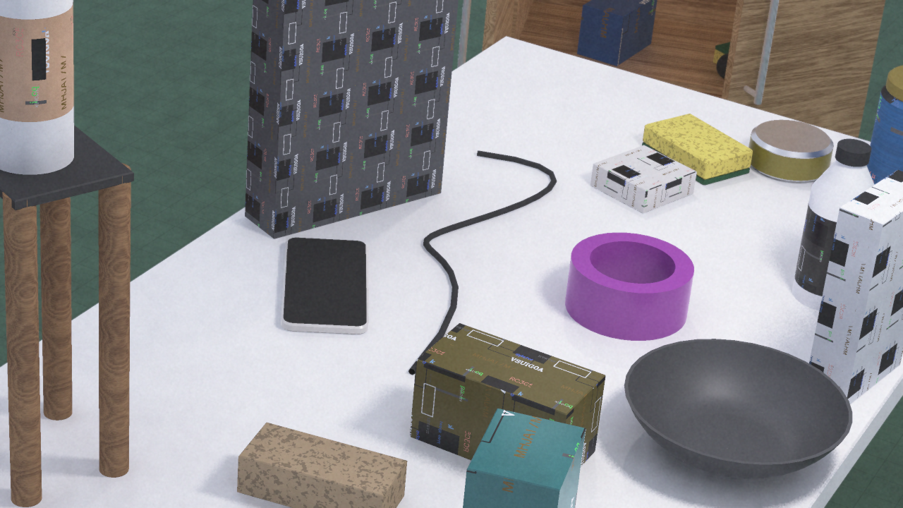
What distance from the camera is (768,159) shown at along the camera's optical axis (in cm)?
205.8

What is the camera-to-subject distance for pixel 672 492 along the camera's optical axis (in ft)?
5.15

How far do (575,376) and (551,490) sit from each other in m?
0.23

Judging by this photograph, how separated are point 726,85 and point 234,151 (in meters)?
1.50

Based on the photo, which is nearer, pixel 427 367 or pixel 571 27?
pixel 427 367

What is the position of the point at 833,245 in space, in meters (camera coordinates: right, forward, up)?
(0.310, 1.647, 0.007)

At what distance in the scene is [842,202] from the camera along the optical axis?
5.862 ft

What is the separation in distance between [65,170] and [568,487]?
1.345 feet

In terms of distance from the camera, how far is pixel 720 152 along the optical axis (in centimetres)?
205.2

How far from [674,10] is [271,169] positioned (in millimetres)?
1518

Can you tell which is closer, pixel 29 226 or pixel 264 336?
pixel 29 226

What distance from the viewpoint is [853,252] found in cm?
163.7

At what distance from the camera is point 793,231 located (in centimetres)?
197.0

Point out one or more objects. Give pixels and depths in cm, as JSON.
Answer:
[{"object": "sponge", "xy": [698, 147], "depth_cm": 205.7}, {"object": "box", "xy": [643, 178], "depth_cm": 198.6}]

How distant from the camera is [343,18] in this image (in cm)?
180.6

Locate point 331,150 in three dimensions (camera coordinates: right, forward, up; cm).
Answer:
(-11.1, 186.6, 9.5)

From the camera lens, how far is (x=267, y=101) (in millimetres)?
1821

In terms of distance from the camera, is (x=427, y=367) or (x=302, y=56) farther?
(x=302, y=56)
